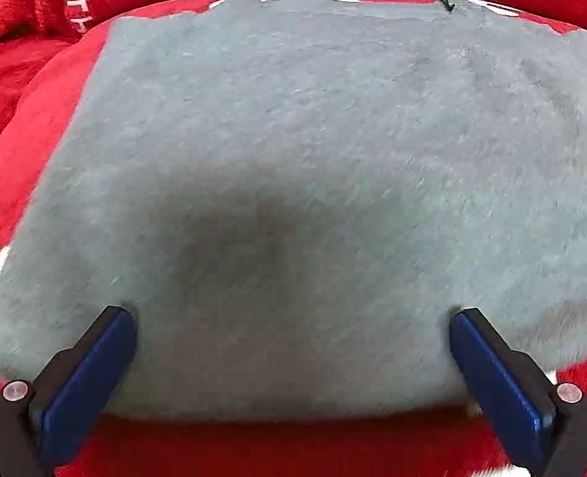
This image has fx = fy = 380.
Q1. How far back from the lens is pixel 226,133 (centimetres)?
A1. 13.5

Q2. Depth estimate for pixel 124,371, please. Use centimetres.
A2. 9.4

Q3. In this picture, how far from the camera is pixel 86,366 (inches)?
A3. 3.1

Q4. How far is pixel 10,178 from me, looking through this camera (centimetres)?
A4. 16.4

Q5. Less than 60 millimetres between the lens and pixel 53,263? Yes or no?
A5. No.

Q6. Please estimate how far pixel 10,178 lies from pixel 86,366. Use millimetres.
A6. 150

